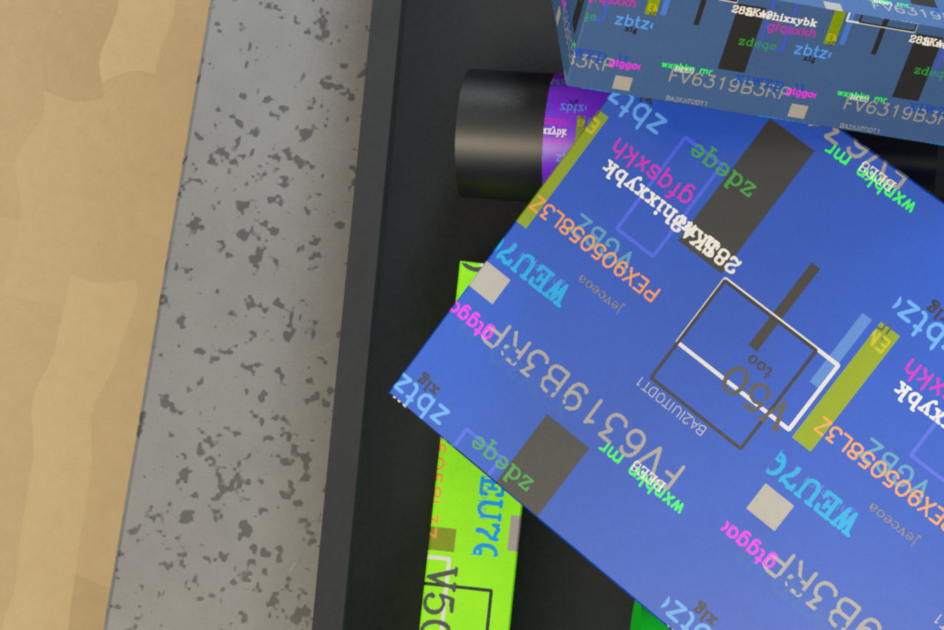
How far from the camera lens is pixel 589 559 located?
91.5cm

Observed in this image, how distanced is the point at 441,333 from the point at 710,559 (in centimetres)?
15.2

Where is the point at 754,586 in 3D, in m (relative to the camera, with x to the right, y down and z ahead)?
(0.115, 0.110, 0.892)

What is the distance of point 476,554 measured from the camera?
983mm

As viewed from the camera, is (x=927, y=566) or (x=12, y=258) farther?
(x=12, y=258)

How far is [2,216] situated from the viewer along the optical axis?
6.406ft

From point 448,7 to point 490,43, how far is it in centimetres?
2.7

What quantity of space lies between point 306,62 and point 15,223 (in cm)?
94.1

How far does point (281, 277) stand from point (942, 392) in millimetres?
334

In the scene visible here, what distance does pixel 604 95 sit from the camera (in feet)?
3.24

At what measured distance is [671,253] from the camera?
3.006ft

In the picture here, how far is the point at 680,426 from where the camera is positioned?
0.91 meters

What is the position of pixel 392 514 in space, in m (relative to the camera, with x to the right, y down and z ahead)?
(-0.037, 0.094, 1.030)

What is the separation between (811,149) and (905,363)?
0.10 meters

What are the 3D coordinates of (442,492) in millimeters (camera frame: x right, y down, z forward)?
(-13, 80, 987)

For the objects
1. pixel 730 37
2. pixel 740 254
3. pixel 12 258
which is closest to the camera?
pixel 730 37

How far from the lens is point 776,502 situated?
892mm

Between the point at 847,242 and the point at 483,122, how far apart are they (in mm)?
185

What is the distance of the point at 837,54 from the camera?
0.85 meters

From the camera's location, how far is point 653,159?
923 mm

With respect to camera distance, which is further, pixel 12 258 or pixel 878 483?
pixel 12 258

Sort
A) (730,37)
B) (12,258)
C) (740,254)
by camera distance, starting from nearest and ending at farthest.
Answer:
1. (730,37)
2. (740,254)
3. (12,258)

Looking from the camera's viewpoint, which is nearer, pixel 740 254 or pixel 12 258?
pixel 740 254
